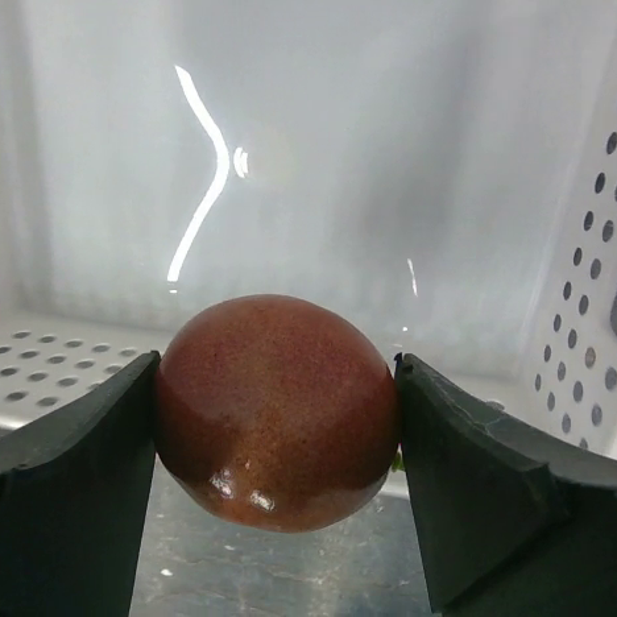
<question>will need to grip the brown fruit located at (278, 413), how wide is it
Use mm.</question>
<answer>58</answer>
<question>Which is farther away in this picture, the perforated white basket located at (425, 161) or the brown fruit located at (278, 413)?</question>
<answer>perforated white basket</answer>
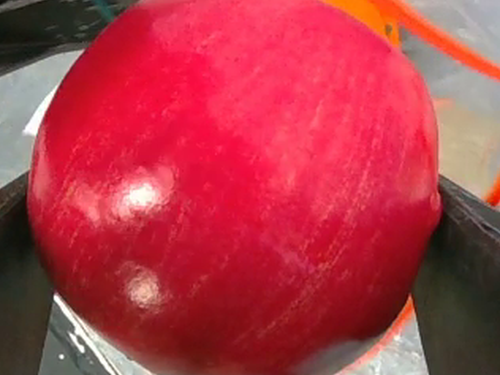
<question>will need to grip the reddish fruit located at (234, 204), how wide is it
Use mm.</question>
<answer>71</answer>
